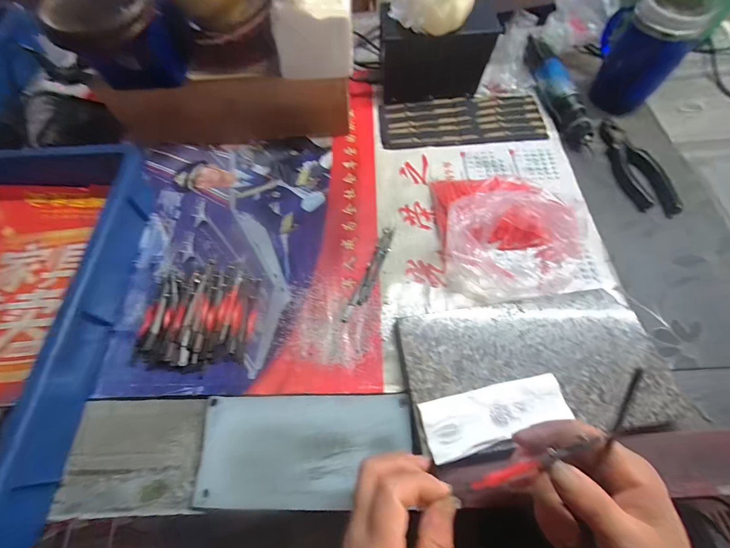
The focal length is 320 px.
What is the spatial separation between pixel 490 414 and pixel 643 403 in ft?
0.460

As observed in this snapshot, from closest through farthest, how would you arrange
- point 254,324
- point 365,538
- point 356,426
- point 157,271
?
point 365,538, point 356,426, point 254,324, point 157,271

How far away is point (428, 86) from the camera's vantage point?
1.669 ft

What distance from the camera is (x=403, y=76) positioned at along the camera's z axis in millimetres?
498

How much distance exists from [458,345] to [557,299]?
0.119 metres

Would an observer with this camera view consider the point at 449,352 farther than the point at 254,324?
No

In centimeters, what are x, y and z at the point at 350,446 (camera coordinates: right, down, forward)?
(-1.3, 16.3, 30.4)

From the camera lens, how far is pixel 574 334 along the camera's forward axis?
32.4cm

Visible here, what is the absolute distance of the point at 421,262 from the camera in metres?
0.398

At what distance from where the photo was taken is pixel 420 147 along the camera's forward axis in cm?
48.3

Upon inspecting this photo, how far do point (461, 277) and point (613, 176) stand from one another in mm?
277

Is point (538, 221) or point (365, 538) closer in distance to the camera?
point (365, 538)

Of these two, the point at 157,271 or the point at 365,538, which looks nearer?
the point at 365,538

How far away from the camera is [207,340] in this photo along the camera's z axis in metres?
0.349

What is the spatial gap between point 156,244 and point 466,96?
20.16 inches

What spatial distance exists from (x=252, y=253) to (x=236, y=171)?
0.150 metres

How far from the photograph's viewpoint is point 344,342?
35.5 centimetres

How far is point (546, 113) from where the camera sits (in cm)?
50.0

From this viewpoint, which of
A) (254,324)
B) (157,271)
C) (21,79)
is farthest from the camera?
(21,79)

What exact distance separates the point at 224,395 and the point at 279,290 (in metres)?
0.125

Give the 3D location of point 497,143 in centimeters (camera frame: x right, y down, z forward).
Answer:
(19.8, -19.4, 48.2)

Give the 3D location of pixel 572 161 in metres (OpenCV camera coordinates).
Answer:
(0.302, -0.164, 0.469)

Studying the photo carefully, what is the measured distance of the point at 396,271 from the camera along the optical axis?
39.2cm
